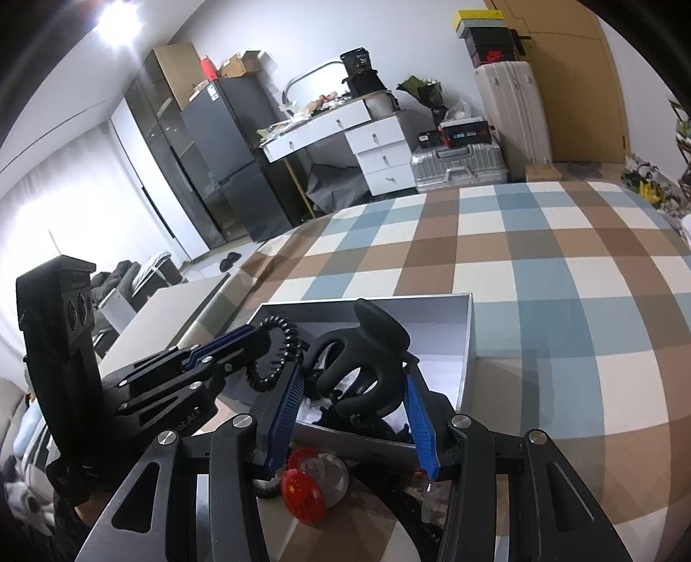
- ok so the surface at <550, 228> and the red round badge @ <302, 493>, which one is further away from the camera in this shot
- the surface at <550, 228>
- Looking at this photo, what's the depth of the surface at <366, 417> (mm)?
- 109 millimeters from the camera.
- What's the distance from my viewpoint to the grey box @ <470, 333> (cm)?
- 13.4 centimeters, roughly.
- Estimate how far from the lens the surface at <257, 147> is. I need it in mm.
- Somewhere near 1625 millimeters.
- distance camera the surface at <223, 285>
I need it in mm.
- Roughly 390 millimeters from the viewpoint.
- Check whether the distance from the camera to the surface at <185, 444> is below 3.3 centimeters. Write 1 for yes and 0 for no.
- 0
